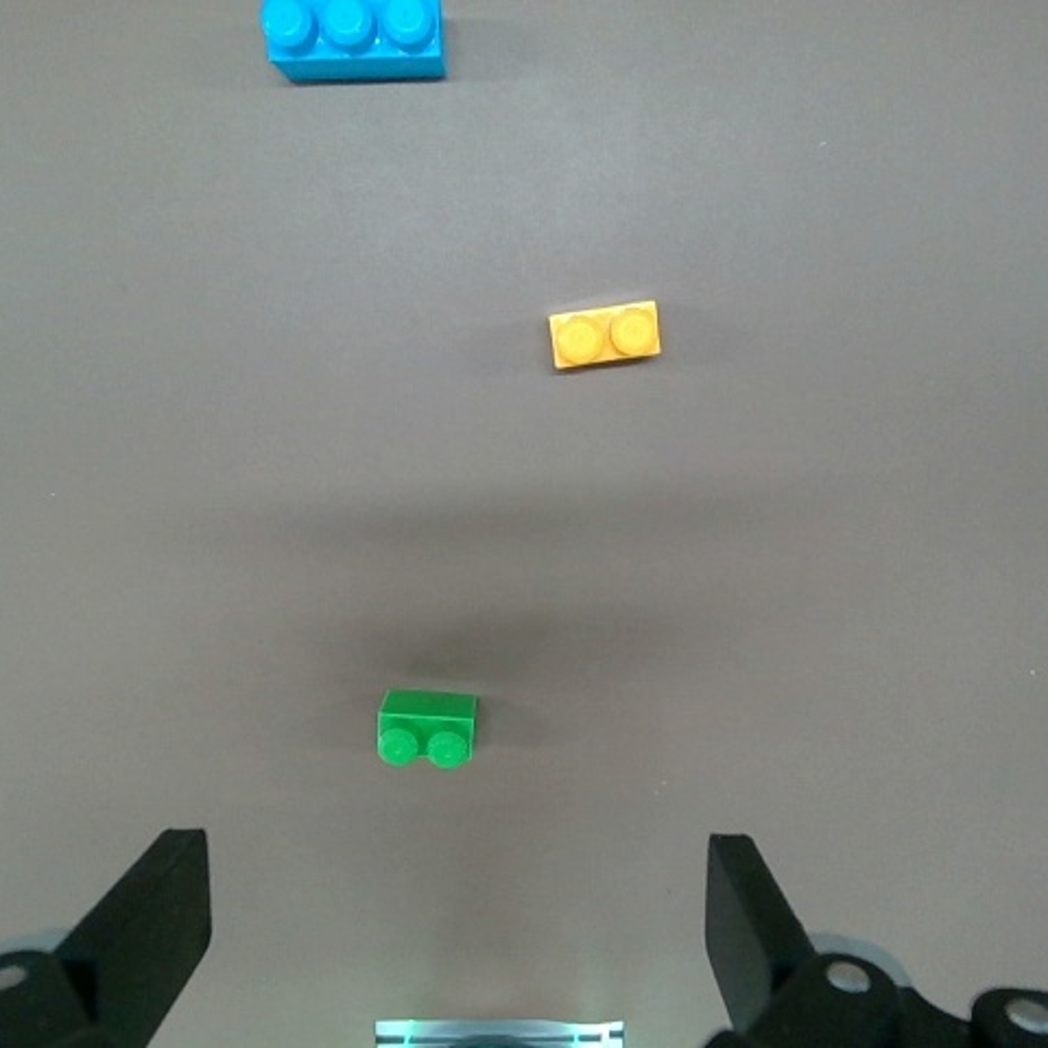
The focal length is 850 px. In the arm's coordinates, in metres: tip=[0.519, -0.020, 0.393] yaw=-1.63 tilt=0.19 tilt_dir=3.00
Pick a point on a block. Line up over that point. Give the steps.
Block: at (317, 38)
Spot straight below the gripper: (508, 460)
Gap right in the image ~ -0.098 m
Gap up in the image ~ 0.240 m
Image right, in the arm's axes = (cos(yaw), sin(yaw)) = (cos(-1.63), sin(-1.63)) = (-0.059, -0.998)
Image up, in the arm's axes = (-sin(yaw), cos(yaw)) = (0.998, -0.059)
Move = gap right * image right + gap up * image up = -0.098 * (-0.059, -0.998) + 0.240 * (0.998, -0.059) = (0.245, 0.084) m
New position = tip + move = (0.519, -0.020) + (0.245, 0.084) = (0.764, 0.064) m
Distance to move = sqrt(0.245**2 + 0.084**2) = 0.259 m
Lined up to begin with (within 0.02 m)? 0.259 >= 0.02, so no
